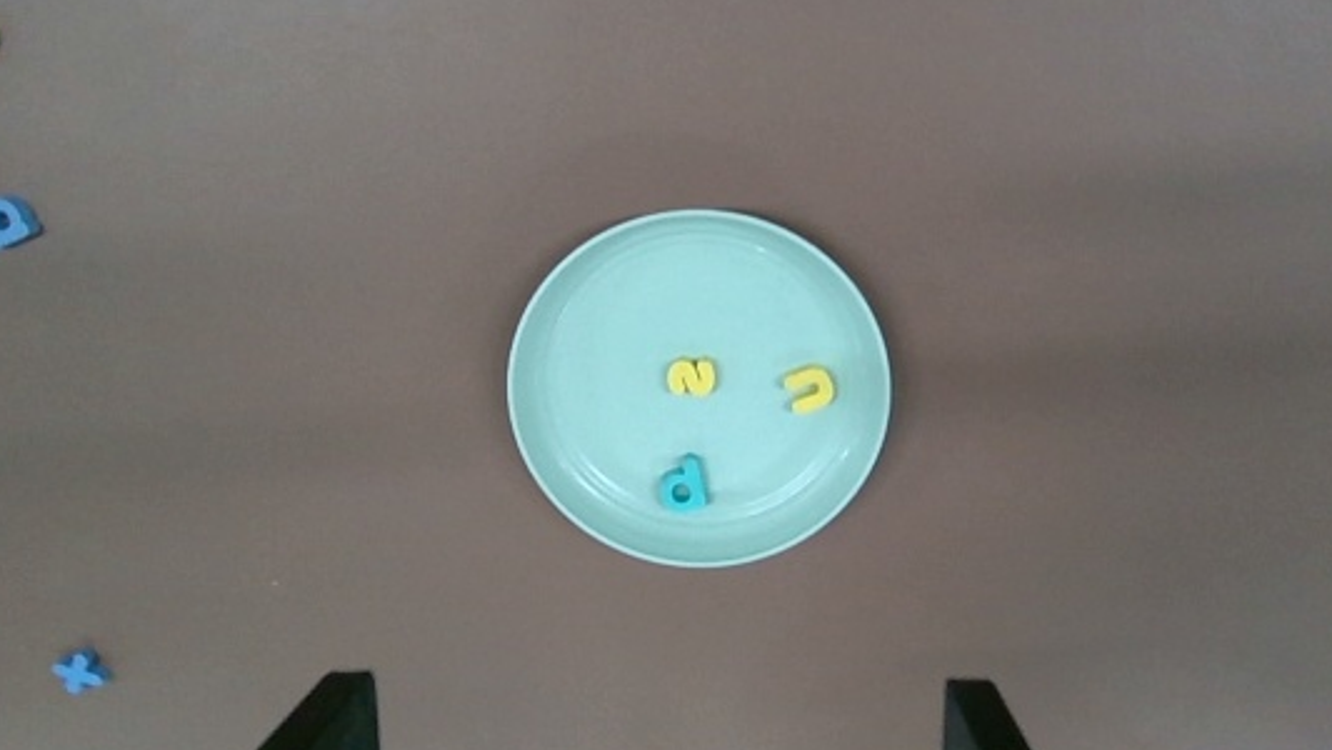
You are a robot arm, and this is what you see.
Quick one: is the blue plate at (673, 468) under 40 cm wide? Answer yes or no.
yes
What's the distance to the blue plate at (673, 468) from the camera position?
about 536 mm
